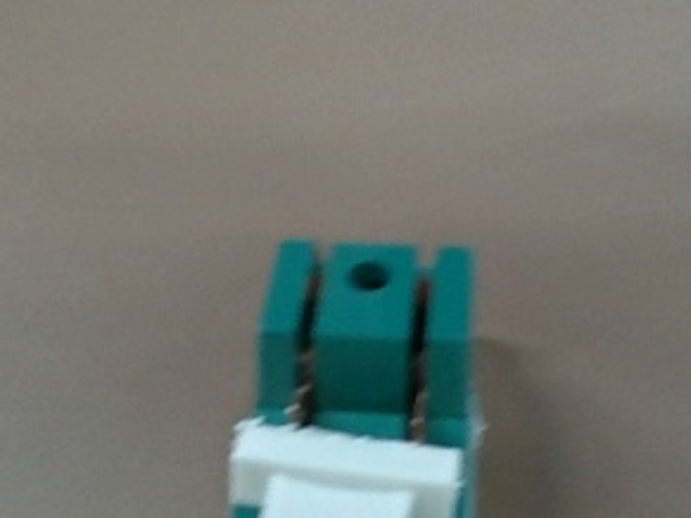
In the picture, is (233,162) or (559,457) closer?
(559,457)

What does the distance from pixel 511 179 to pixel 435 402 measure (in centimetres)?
12.9

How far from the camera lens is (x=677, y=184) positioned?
28.1 centimetres

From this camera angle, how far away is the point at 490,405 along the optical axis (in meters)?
0.22

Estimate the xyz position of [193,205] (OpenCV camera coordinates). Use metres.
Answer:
(-0.046, -0.015, 0.286)

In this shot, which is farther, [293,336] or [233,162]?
[233,162]

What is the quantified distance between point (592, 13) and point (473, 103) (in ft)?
0.25

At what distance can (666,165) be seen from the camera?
0.947 feet

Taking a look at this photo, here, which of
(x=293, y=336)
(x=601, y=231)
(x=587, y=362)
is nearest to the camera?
(x=293, y=336)

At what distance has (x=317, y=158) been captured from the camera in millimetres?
301

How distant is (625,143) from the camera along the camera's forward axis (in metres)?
0.30

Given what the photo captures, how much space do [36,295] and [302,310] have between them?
4.35 inches

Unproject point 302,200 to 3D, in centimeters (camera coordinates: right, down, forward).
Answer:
(-1.3, -1.7, 28.5)

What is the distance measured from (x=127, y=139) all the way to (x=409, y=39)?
0.11 meters

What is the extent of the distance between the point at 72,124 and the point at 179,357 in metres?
0.12

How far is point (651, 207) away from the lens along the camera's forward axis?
274 millimetres

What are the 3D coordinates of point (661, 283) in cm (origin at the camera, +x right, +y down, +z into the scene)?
(8.6, 0.7, 25.0)

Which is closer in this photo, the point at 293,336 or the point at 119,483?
the point at 293,336

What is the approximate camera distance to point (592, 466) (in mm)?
206

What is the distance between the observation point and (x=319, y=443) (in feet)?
0.50

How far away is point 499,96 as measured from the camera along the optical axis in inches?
12.65

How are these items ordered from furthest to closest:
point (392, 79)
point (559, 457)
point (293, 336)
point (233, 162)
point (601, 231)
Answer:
point (392, 79) → point (233, 162) → point (601, 231) → point (559, 457) → point (293, 336)

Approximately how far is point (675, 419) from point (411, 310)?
0.260ft
